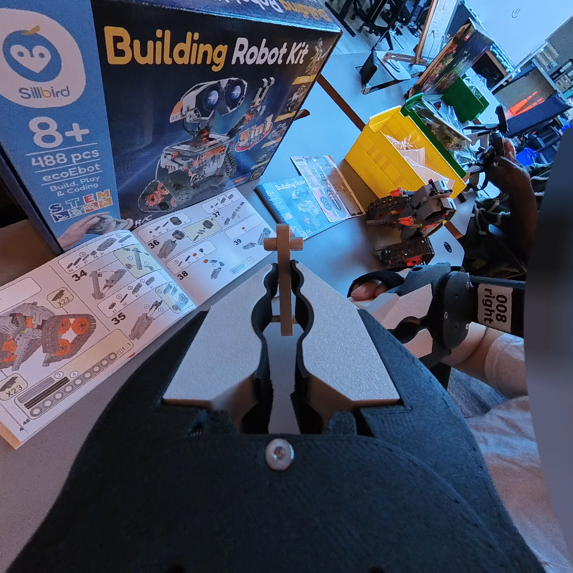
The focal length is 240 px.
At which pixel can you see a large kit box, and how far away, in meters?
[186, 93], 0.189 meters

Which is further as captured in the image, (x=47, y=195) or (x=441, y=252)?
(x=441, y=252)

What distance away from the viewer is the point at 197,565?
0.038 metres

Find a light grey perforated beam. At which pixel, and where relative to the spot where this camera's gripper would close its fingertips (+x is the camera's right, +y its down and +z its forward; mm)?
[284, 279], offset (-1, 10, -5)

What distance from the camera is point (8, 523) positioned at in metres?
0.180

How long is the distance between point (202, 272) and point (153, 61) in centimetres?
20.6

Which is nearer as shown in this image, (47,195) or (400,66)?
(47,195)

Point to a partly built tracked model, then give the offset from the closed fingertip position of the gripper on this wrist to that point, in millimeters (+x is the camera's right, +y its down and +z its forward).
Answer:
(409,223), offset (217, -97, 270)

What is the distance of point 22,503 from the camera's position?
187mm

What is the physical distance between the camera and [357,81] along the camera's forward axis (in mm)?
855

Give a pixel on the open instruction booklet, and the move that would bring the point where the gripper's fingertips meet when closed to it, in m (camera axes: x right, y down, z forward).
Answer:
(124, 279), offset (-0.174, 0.006, 0.106)

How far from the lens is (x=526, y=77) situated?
417.0 cm

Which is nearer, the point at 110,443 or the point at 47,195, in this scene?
the point at 110,443

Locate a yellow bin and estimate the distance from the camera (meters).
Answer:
(387, 161), 0.541 meters

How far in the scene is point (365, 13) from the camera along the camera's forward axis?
147.36 inches

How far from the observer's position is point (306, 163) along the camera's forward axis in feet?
1.708

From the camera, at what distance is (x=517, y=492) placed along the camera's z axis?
0.245 meters

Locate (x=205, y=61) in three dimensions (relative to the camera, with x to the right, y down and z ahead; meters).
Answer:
(-0.060, -0.167, 0.178)

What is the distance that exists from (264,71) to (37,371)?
34.5cm

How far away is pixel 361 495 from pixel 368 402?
22mm

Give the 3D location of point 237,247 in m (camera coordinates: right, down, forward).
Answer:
(-0.074, -0.059, 0.362)

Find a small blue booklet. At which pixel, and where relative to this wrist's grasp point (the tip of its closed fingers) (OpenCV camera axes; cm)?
(294, 204), offset (1.6, -13.9, 30.0)

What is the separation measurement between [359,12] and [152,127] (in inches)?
214.77
